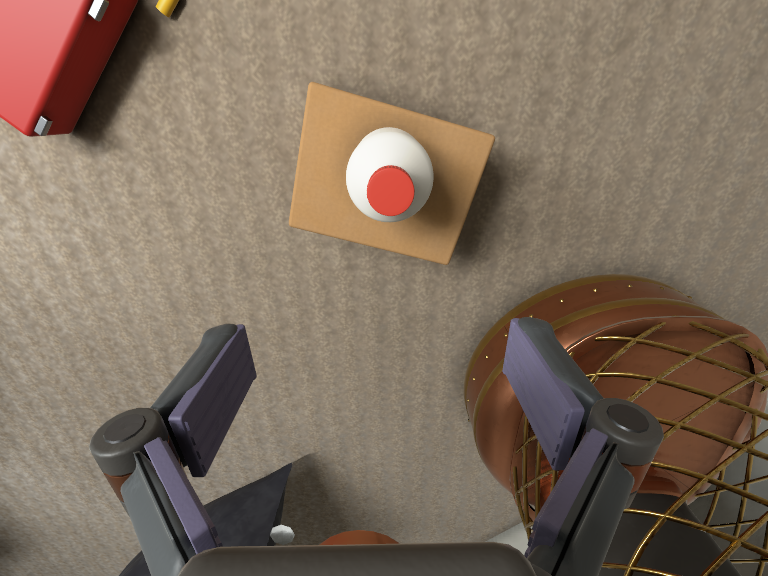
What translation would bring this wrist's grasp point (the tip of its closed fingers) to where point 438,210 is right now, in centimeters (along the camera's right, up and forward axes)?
(8.3, 13.8, 39.3)

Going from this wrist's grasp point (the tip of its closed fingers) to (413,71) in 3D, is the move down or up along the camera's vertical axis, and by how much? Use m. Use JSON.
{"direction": "up", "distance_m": 0.380}

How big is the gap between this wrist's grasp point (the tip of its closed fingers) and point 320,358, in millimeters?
746

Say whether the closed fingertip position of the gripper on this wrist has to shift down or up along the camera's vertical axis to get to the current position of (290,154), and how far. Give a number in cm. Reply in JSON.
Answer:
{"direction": "up", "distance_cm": 26.5}

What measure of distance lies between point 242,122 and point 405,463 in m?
0.941

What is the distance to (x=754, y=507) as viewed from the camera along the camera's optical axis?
0.789 meters

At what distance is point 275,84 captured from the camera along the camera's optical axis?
0.594 meters

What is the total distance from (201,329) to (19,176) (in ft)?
1.405

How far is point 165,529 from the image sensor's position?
0.228 feet

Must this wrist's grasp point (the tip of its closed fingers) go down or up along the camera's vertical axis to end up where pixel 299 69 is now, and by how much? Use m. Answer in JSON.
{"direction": "up", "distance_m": 0.382}

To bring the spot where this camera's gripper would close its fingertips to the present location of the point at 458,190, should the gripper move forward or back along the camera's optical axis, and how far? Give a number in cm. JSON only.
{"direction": "forward", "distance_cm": 38.0}

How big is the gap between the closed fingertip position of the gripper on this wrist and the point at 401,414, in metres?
0.858

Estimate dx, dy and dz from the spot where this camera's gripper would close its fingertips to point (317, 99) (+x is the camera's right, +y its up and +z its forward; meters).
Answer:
(-0.085, 0.268, 0.328)

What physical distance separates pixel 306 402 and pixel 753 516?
3.426 ft

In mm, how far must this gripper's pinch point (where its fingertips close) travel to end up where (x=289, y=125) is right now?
599

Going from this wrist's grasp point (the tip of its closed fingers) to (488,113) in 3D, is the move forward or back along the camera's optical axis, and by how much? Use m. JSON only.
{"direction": "forward", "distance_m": 0.478}

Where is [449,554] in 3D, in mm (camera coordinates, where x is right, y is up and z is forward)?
(6, -23, 31)

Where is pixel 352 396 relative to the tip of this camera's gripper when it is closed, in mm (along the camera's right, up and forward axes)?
(-78, -255, 770)

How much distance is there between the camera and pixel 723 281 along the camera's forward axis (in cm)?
75.7

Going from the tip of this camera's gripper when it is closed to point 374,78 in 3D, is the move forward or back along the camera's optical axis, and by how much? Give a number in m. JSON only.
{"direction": "forward", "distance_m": 0.455}
